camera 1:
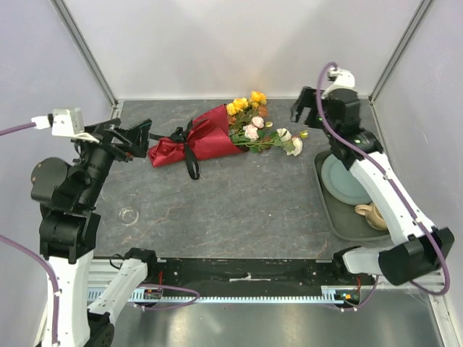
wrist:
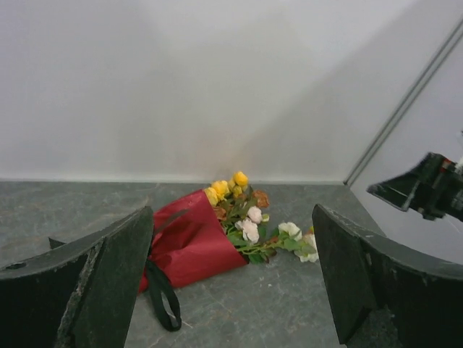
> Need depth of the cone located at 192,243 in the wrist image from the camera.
Roughly 592 millimetres.
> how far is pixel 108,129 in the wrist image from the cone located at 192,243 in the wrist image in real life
Roughly 353 millimetres.
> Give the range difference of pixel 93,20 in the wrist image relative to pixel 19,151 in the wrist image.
Roughly -127 millimetres.
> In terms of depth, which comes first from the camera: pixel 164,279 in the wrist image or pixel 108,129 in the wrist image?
Pixel 164,279 in the wrist image.
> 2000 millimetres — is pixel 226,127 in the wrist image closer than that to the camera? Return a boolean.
True
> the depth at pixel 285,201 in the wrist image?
Roughly 926 millimetres.
